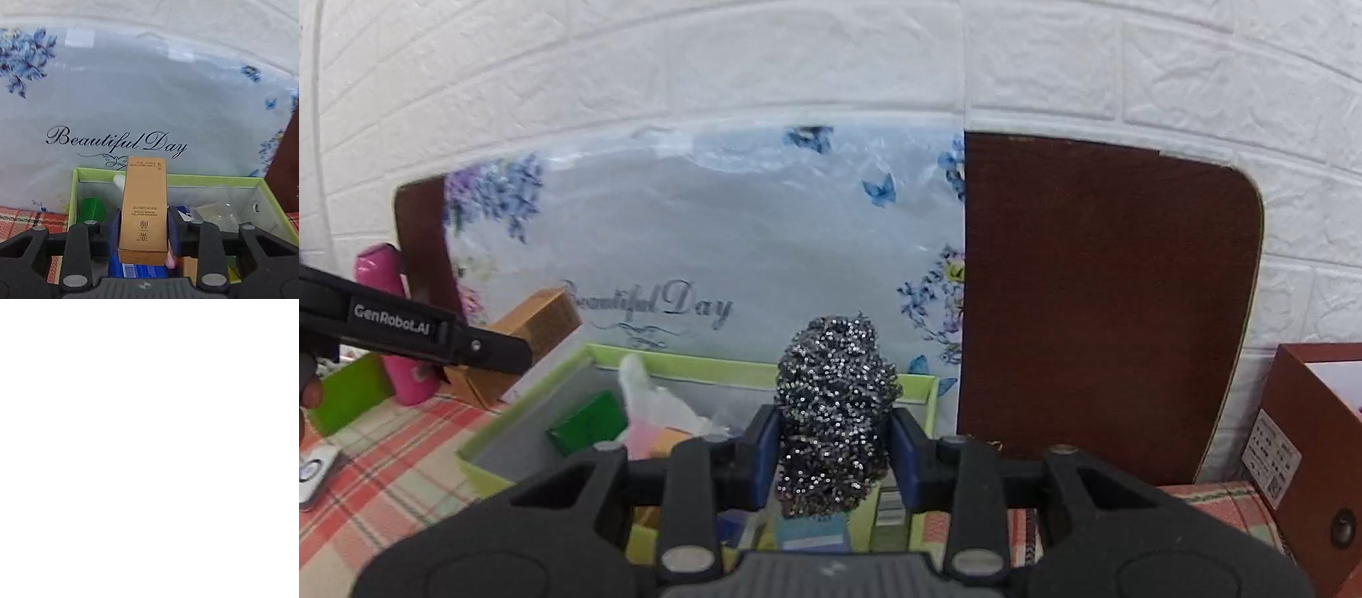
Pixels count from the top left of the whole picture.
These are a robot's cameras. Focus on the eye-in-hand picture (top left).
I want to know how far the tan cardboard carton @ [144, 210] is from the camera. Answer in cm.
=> 13.4 cm.
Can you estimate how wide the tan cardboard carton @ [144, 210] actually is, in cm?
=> 2.6 cm.
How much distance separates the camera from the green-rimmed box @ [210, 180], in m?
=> 0.318 m.
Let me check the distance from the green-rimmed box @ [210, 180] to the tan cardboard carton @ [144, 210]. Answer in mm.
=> 206 mm.
